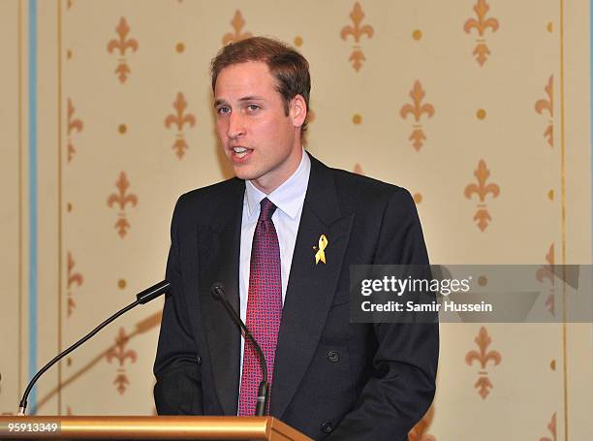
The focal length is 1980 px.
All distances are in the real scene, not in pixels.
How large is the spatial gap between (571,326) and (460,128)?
82 centimetres

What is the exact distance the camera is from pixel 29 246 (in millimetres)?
7645

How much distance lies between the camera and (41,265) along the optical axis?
764cm

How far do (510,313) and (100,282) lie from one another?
1.60 m

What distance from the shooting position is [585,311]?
22.8ft

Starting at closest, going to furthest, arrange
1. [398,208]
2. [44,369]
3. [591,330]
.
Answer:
[44,369] < [398,208] < [591,330]

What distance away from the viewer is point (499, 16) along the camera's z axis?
7117 millimetres

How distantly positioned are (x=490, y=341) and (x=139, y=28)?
1817 mm

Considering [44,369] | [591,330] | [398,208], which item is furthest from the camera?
[591,330]

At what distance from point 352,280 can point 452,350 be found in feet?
7.09

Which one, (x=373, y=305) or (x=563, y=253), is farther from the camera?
(x=563, y=253)

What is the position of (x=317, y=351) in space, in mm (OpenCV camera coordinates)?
(52, 326, 4926)

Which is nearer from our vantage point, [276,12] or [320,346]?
[320,346]

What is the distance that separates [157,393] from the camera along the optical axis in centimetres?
511

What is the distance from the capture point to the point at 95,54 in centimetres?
762

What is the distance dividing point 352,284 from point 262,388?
1.21 metres

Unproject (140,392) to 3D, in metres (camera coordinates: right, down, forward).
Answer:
(-0.59, 0.66, 7.55)

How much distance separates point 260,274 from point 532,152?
86.7 inches

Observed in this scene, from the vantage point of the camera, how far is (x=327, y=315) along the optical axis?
494 centimetres

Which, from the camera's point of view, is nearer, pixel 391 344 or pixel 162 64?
pixel 391 344

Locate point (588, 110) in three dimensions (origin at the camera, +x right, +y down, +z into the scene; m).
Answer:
(1.03, -0.39, 6.98)

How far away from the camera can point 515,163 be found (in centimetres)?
708

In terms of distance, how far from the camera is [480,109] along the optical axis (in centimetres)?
712
